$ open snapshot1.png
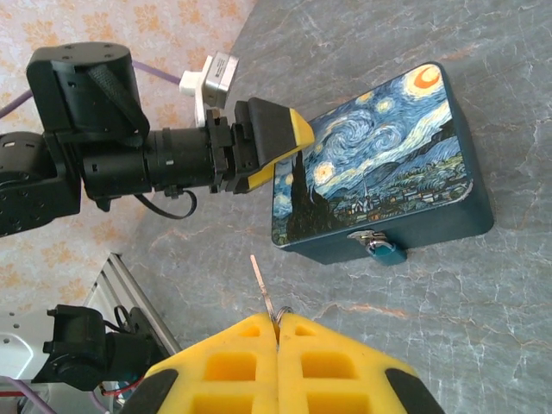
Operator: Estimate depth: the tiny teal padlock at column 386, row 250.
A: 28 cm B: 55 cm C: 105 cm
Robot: A
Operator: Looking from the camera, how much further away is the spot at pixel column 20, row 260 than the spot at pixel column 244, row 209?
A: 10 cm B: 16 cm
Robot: B
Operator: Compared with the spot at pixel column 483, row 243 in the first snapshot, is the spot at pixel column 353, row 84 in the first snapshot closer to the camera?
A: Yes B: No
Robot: B
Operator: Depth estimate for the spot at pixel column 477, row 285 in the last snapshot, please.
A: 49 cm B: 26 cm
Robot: B
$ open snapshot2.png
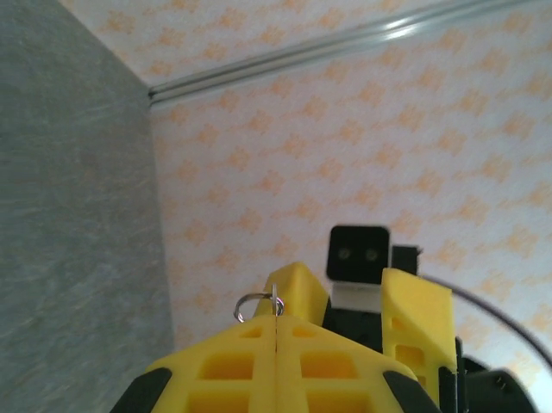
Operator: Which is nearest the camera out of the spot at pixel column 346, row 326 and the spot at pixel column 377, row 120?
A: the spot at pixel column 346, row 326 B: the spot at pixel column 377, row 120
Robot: A
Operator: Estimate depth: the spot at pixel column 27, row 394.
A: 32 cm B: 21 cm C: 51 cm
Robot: A
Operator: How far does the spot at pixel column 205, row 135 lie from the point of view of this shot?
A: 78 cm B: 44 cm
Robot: A
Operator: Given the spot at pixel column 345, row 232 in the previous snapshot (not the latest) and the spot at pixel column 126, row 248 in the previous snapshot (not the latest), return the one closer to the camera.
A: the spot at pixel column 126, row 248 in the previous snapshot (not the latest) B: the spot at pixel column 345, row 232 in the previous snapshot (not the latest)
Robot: B
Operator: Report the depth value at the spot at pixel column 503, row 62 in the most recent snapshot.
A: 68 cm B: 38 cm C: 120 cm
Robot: A
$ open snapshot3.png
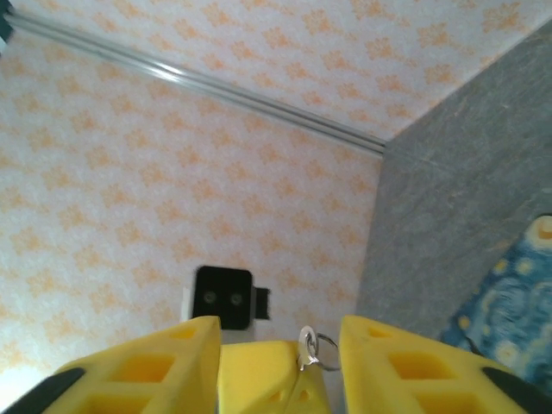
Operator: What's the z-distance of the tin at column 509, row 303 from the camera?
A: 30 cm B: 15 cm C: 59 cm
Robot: A
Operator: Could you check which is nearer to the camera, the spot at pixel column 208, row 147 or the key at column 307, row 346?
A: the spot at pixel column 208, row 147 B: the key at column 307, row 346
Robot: B
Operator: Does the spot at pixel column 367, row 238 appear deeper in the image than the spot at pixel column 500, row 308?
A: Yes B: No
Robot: A
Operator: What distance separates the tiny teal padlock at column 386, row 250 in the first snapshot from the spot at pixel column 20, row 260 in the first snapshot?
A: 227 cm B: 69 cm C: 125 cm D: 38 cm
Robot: B
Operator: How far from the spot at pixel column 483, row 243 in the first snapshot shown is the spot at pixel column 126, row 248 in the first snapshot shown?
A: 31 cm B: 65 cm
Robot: B
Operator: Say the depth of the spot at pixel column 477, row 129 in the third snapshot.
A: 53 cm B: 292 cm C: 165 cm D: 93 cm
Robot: A
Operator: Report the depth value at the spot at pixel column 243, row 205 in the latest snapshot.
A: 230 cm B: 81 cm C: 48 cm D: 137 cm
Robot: B
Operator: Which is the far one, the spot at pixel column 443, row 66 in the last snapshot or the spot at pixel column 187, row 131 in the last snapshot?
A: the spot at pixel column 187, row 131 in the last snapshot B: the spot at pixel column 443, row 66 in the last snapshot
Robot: A
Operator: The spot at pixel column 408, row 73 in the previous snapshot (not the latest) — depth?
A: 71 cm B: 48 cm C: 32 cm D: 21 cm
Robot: A
